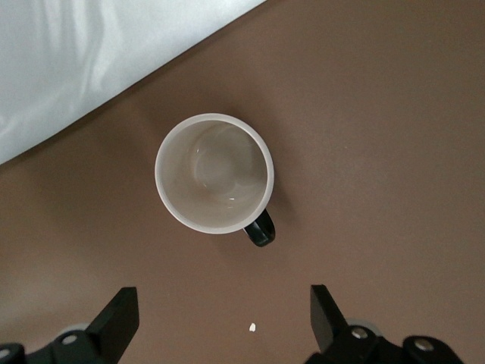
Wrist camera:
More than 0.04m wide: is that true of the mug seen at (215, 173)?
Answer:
yes
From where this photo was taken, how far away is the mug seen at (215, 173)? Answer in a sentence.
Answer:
The camera sees the mug seen at (215, 173) at a depth of 31.8cm.
